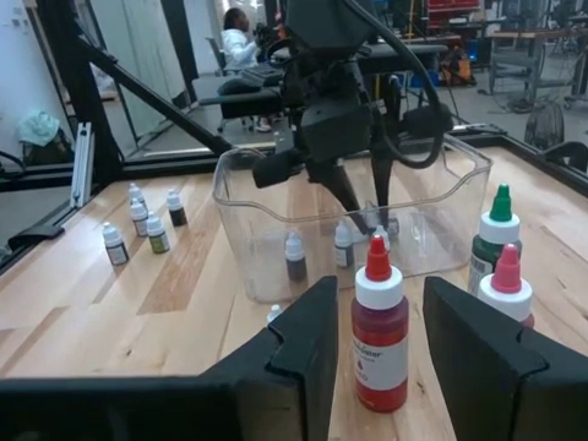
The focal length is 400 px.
Would a block dropped immediately to the image-right of the cap at [506, 279] crowd the space between the cap at [506, 279] and the red-capped bottle at [381, 308]?
(a) no
(b) yes
a
Suppose each object is pasted where the other one was. Is the cap at [506, 279] now to the left or right of the red-capped bottle at [381, 308]?
(a) left
(b) right
a
